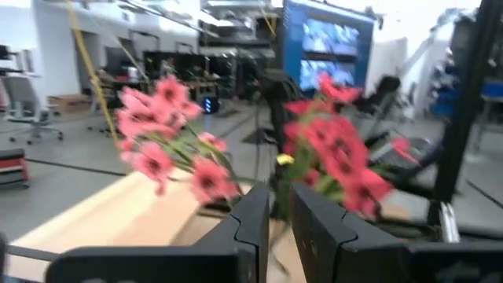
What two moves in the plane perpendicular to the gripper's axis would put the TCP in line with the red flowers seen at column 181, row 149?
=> The sideways and vertical offset from the gripper's axis to the red flowers seen at column 181, row 149 is 3.3 inches left and 1.5 inches down.
